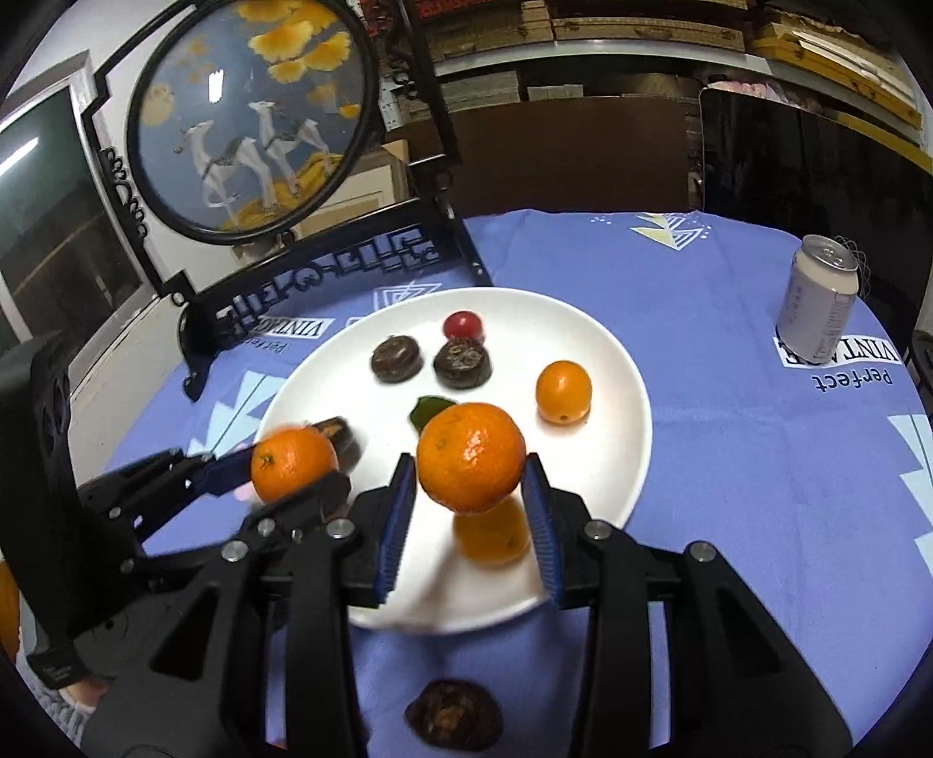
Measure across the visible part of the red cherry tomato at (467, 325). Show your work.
Physical size ≈ 2.9 cm
Opposite edges: (444, 324), (482, 327)
Size in pixels = √((482 - 444)² + (327 - 324)²) = 38 px
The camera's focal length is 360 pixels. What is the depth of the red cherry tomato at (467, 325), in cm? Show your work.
Distance from the camera = focal length × physical size / size in pixels = 360 × 2.9 / 38 = 27.5 cm
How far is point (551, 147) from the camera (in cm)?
83.5
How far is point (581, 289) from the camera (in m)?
0.321
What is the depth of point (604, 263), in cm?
34.2
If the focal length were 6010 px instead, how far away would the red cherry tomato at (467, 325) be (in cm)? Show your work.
Distance from the camera = focal length × physical size / size in pixels = 6010 × 2.9 / 38 = 458.7 cm
